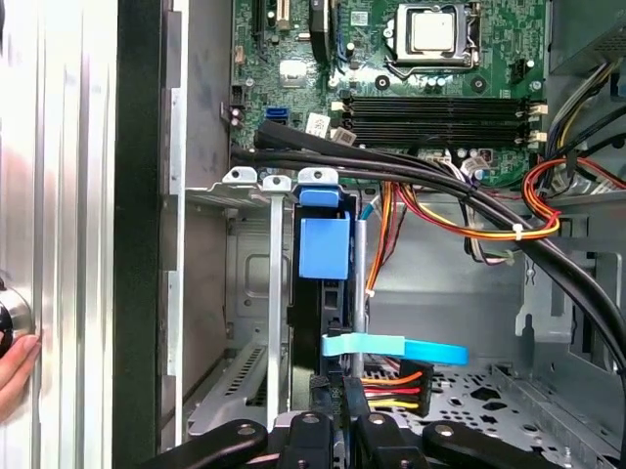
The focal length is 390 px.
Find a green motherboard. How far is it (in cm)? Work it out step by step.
Position in the image: (277, 70)
Endpoints: (232, 73), (543, 73)
Size in the image = 543 − 232 = 311 px
True size ≈ 24.4 cm
Distance = focal length × true size ÷ size in the image = 390 × 24.4 ÷ 311 = 30.6 cm
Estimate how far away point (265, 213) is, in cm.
32.3
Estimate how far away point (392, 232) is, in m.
0.319
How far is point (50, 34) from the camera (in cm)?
33.3
